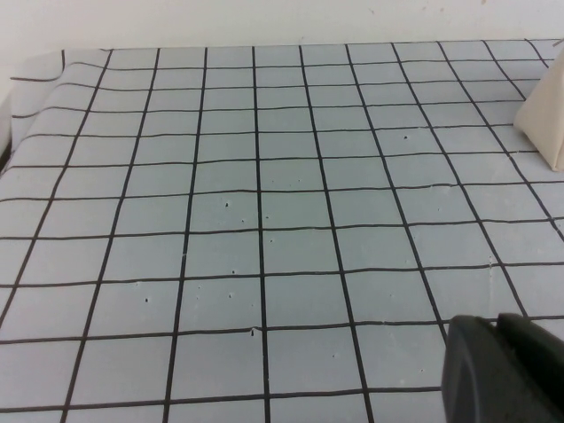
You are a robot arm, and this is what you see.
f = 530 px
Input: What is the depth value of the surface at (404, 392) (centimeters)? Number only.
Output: 27
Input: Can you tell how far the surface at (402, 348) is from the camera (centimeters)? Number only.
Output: 29
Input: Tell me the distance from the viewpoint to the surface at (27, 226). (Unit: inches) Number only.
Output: 14
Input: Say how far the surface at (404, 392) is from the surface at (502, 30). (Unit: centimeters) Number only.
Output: 45
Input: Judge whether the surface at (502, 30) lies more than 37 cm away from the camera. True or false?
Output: true
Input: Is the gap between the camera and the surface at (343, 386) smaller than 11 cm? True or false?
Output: false
